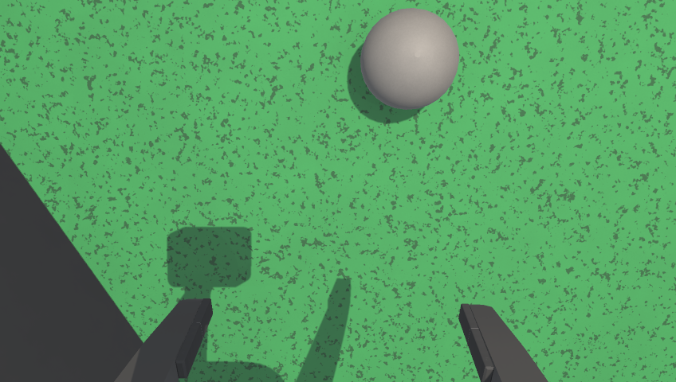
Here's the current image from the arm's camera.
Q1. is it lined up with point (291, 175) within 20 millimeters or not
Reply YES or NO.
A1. NO.

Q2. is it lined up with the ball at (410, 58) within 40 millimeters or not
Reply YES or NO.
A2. NO.

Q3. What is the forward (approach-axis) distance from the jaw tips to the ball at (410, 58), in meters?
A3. I'd say 0.127 meters.

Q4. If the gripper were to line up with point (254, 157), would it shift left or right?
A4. Left for point (254, 157).

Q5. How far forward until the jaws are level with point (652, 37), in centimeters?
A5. 18.8 centimeters forward.

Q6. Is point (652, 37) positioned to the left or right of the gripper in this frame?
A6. Looks like right.

